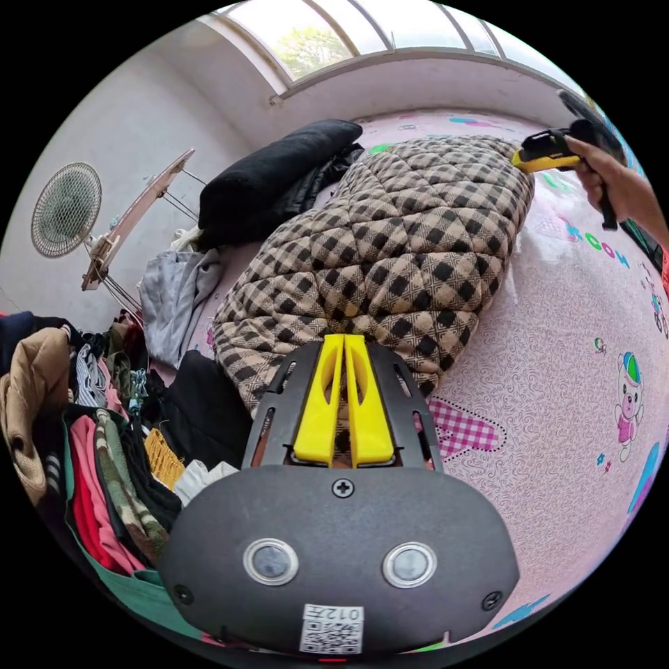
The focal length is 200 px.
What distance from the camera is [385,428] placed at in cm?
6.9

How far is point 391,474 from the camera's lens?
0.161ft

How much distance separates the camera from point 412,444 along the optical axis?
2.47 inches

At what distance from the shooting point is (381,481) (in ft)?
0.156

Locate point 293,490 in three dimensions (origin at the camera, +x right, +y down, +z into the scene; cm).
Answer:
(-1.3, 4.3, 4.5)

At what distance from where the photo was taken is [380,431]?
68mm

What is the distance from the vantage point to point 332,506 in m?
0.042

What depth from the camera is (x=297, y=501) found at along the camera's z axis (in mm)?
42

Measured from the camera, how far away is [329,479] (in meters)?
0.049

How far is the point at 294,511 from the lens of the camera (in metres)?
0.040

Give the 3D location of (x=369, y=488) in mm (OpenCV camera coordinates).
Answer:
(9, 42, 46)
